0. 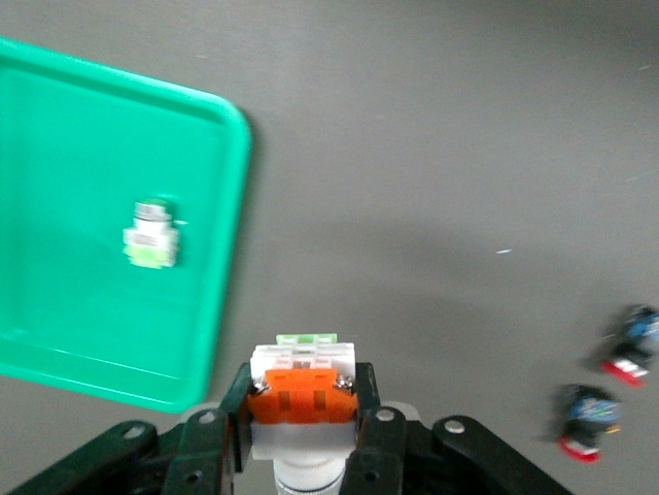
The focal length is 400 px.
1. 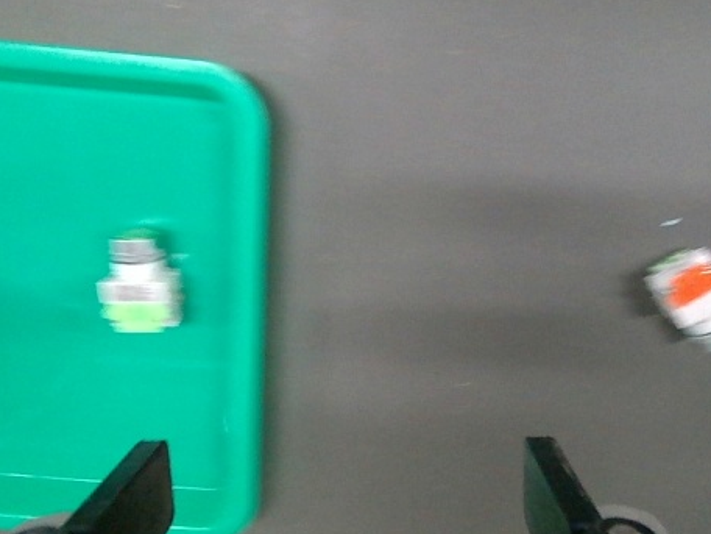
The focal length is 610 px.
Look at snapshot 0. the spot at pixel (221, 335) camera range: 43.0 cm
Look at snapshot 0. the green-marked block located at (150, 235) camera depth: 37.1 cm
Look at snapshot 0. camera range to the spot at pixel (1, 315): 42.8 cm
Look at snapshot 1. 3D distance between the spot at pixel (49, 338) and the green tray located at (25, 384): 4.2 cm
